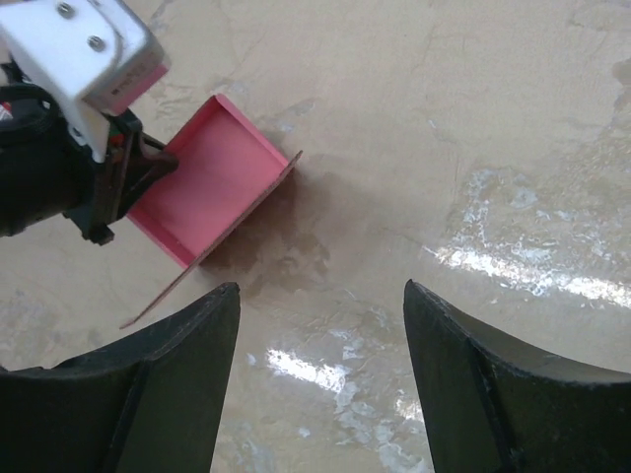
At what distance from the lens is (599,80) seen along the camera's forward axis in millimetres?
260

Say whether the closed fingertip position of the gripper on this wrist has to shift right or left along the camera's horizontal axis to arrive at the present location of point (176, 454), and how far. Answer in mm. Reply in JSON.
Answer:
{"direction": "left", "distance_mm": 32}

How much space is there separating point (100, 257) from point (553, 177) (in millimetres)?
420

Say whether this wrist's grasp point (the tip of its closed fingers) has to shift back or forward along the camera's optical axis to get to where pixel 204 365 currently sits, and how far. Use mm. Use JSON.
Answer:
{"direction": "back", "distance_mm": 43}

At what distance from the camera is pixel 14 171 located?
0.631 ft

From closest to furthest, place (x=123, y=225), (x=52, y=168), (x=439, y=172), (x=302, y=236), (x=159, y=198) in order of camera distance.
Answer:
(x=52, y=168) → (x=439, y=172) → (x=302, y=236) → (x=159, y=198) → (x=123, y=225)

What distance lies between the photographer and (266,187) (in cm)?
31.9

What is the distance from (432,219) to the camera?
0.28 meters

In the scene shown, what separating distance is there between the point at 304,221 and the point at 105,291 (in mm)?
227

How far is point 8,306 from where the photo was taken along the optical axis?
0.45m

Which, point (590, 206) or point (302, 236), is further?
point (302, 236)

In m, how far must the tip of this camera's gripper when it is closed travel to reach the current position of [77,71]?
0.14

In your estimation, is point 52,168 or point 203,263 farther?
point 203,263

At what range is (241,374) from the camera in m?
0.32

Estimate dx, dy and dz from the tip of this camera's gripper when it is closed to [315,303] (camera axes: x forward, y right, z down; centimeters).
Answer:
(15.8, -0.5, 3.0)

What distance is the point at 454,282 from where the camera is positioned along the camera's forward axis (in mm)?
272

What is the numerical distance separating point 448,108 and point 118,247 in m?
0.34

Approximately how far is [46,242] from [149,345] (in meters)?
0.45

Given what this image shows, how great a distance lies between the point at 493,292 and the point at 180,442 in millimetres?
227

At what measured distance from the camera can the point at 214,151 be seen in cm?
32.8

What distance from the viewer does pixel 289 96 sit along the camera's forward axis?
0.35m

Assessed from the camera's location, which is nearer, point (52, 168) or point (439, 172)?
point (52, 168)

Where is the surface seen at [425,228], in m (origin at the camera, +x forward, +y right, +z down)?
(0.286, 0.075, -0.011)

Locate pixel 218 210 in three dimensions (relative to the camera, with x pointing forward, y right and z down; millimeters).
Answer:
(337, -91, -28)

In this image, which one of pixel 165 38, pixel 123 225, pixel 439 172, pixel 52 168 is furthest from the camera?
pixel 165 38

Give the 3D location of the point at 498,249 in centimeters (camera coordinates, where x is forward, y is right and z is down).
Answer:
(26.5, 12.0, 0.5)

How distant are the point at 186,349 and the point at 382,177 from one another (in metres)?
0.24
